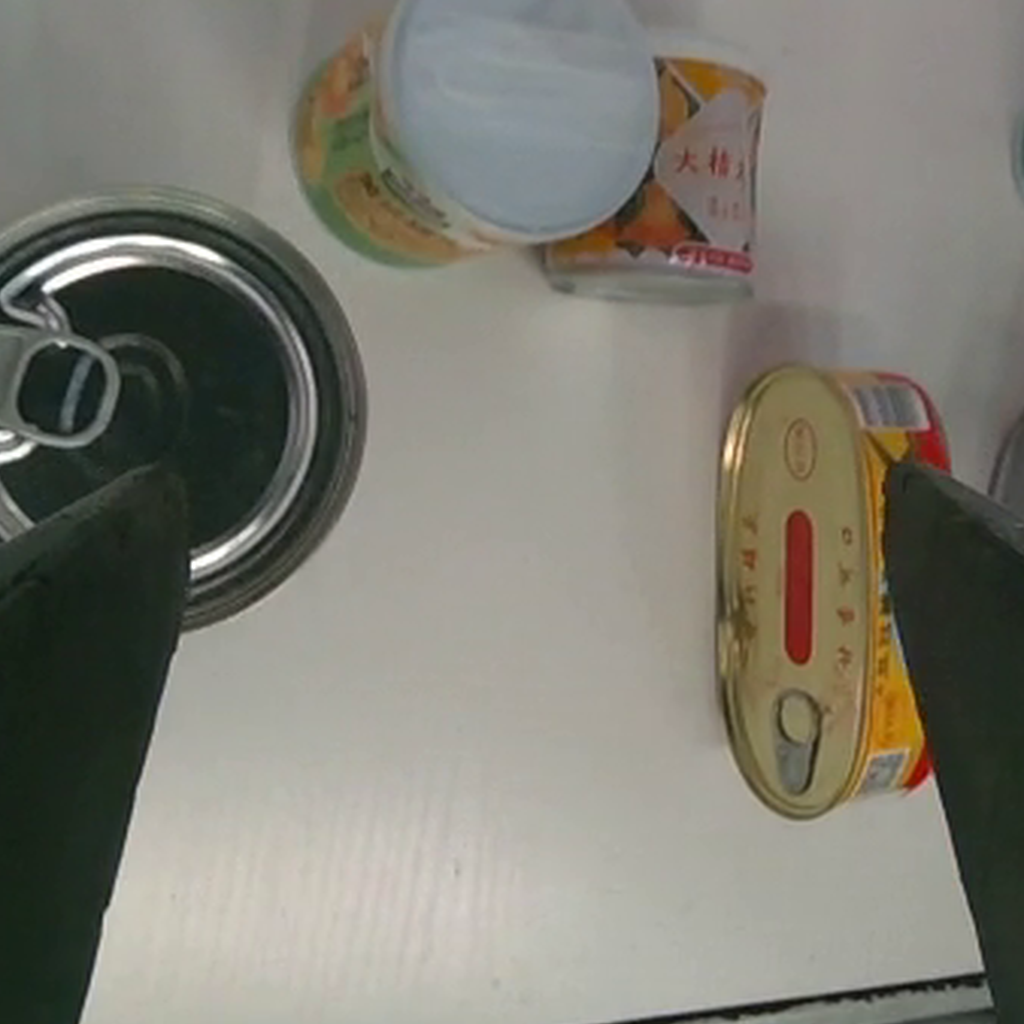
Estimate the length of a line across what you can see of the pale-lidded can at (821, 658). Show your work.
Actual size ~ 14.1 cm
Edges: (812, 817), (839, 370)
Apparent size = sqrt((839 - 812)**2 + (817 - 370)**2) = 448 px
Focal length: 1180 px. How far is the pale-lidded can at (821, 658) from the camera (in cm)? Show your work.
Depth = focal length * actual size / apparent size = 1180 * 14.1 / 448 = 37.1 cm
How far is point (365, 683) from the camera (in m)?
0.35
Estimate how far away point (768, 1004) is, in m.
0.41
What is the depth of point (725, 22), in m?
0.43
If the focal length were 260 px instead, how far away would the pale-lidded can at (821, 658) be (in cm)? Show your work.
Depth = focal length * actual size / apparent size = 260 * 14.1 / 448 = 8.2 cm
